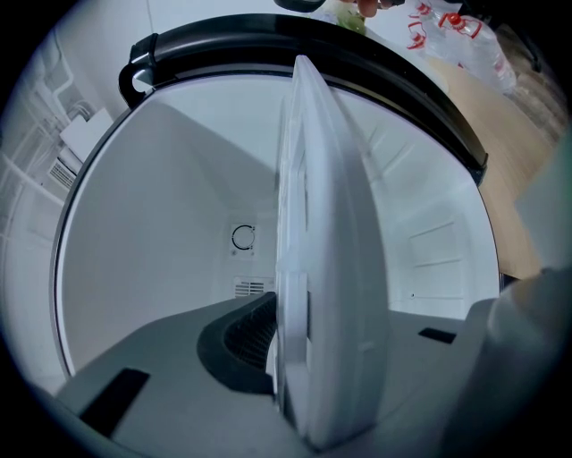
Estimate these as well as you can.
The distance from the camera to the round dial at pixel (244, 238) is 213 mm.
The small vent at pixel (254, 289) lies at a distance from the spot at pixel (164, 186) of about 184 mm.
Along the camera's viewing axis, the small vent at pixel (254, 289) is 195 mm out.
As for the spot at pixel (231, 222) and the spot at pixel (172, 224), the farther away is the spot at pixel (231, 222).
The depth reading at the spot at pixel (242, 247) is 209 mm.
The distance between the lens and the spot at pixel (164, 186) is 116 mm.
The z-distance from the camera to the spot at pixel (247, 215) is 217 mm.
